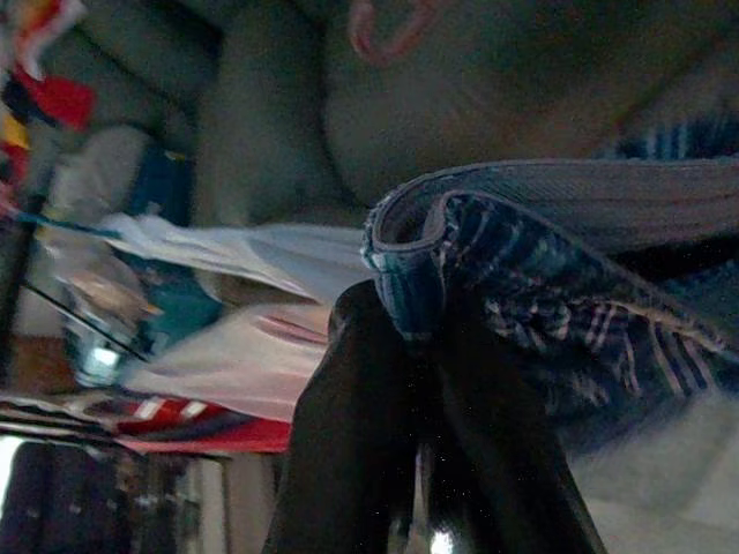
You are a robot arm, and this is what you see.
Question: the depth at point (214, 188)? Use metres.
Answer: The depth is 0.870 metres.

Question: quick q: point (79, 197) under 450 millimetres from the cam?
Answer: No.

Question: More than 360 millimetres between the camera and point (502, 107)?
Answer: Yes.

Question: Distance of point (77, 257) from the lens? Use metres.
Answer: It's roughly 0.884 metres from the lens.

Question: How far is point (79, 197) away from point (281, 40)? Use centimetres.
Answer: The distance is about 52.9 centimetres.

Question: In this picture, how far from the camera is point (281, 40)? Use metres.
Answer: 0.908 metres, roughly.

